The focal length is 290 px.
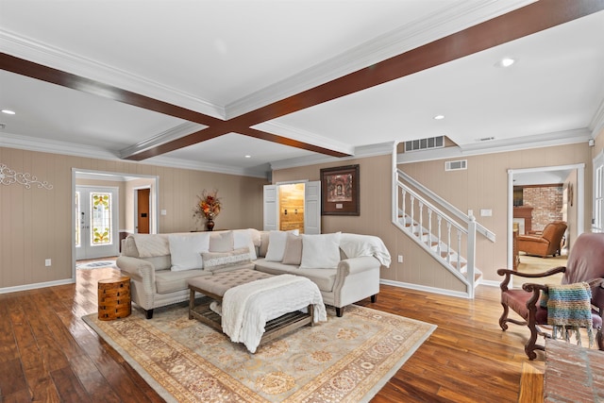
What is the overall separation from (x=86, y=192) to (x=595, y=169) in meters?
10.3

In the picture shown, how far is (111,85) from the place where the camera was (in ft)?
8.15

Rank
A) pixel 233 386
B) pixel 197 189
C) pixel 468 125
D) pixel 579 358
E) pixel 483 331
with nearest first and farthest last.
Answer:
pixel 579 358 < pixel 233 386 < pixel 483 331 < pixel 468 125 < pixel 197 189

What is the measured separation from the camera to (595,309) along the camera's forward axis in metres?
2.36

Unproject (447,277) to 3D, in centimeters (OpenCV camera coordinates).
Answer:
(223, 117, 440)

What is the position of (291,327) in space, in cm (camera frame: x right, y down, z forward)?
(-11, 127, 289)

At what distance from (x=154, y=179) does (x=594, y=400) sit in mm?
6884

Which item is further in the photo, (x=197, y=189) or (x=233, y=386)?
(x=197, y=189)

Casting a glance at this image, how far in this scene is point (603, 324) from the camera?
2236 mm

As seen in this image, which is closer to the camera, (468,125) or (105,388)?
(105,388)

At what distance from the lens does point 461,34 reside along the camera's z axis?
5.78ft

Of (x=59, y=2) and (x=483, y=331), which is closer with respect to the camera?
(x=59, y=2)

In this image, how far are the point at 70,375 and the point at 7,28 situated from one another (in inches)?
99.6

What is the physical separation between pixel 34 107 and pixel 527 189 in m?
12.4

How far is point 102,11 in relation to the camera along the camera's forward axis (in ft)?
5.72

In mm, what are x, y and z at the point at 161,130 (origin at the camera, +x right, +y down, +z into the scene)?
(-2105, -1063, 4320)

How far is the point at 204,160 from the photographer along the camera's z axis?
265 inches

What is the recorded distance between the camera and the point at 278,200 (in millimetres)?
6754

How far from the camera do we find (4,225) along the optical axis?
455 cm

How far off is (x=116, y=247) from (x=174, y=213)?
10.0ft

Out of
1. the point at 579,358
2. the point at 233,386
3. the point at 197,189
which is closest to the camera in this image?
the point at 579,358

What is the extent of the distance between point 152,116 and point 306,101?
6.93 feet

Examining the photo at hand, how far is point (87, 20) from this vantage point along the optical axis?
1.83 metres
